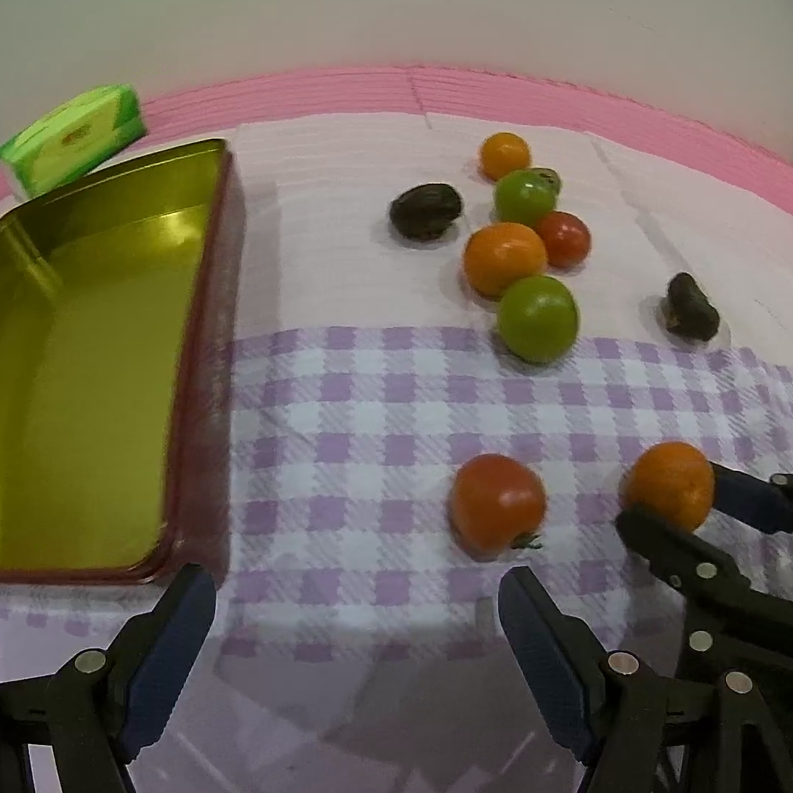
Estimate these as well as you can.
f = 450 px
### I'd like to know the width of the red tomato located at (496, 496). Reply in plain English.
Around 3.3 centimeters, I'd say.

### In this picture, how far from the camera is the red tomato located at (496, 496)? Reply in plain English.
The red tomato located at (496, 496) sits about 13.4 centimeters away.

